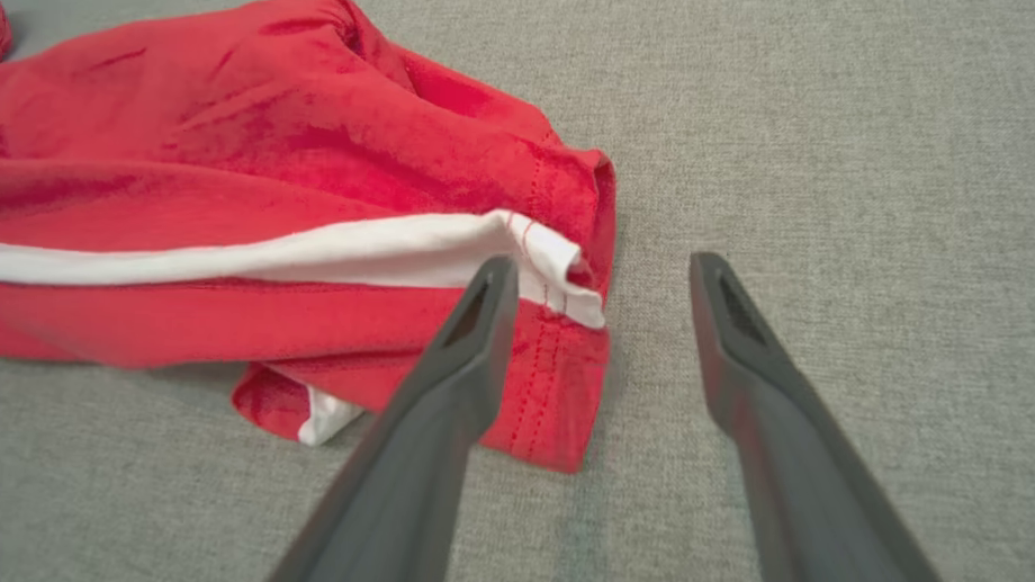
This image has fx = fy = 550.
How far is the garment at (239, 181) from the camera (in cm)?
15.2
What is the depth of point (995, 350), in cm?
13.6
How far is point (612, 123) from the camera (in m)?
0.190
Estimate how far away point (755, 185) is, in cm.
17.0
